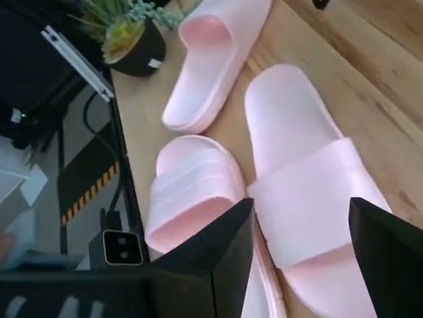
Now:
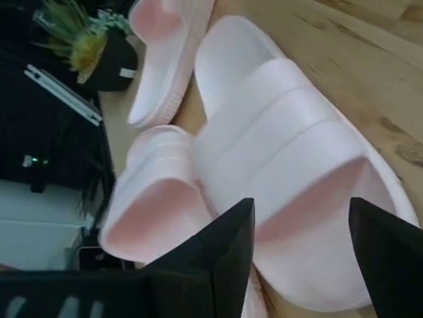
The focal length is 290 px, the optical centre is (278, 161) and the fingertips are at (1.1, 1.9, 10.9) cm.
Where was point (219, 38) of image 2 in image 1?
[275, 82]
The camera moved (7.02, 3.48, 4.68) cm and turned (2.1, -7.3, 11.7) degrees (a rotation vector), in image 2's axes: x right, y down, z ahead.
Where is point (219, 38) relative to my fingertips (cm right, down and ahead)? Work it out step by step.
Same point in image 1: (275, 82)
Lens distortion: small
Without the rotation = (275, 82) rotated by (-2.1, 7.3, -11.7) degrees = (297, 91)
Parallax in x = 297 - 219 = 78 px
Pixels from centre = 297 - 278 = 19 px
Depth = (focal length * move right - pixels from centre * move ahead) / parallax = (290 * 7.02 - 19 * 4.68) / 78 = (2035.8 - 88.92) / 78 = 1946.88 / 78 = 25.0 cm
Right of the camera = (x - centre x) * depth / focal length = (219 - 278) * 25.0 / 290 = -5.1 cm
Down from the camera = (y - centre y) * depth / focal length = (38 - 161) * 25.0 / 290 = -10.6 cm
From the fingertips = (right, down, depth) - fingertips = (-5.1, -10.6, 25.0) - (1.1, 1.9, 10.9) = (-6.2, -12.5, 14.1) cm
Would closing now pinch that exact spot? no
